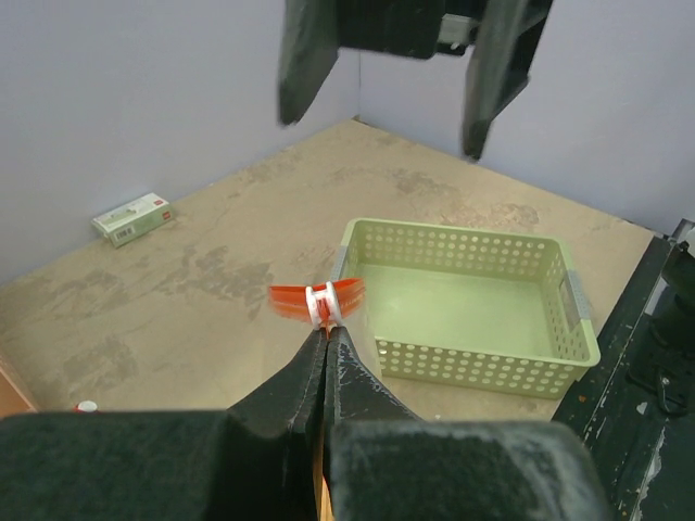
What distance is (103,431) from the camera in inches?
1.26

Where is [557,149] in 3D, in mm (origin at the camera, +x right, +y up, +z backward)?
(389, 219, -797)

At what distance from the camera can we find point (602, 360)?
20.67 inches

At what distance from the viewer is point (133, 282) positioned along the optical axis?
0.628m

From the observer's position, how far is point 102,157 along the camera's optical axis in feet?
2.189

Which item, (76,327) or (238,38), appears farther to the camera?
(238,38)

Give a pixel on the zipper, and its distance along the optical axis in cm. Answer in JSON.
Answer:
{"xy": [317, 301], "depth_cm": 13.6}

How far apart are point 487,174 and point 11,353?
0.832m

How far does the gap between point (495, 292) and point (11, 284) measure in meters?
0.717

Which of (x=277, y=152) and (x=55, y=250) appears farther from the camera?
(x=277, y=152)

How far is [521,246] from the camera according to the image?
0.583 meters

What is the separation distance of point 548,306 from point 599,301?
0.098m

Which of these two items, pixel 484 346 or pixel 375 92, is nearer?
pixel 484 346

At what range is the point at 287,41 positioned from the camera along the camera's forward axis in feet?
0.364

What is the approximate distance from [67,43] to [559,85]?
2.539ft

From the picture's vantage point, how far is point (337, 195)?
31.38 inches

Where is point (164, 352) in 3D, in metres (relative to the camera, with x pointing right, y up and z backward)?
(-0.240, -0.112, -0.535)

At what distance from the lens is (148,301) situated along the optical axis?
0.599 metres
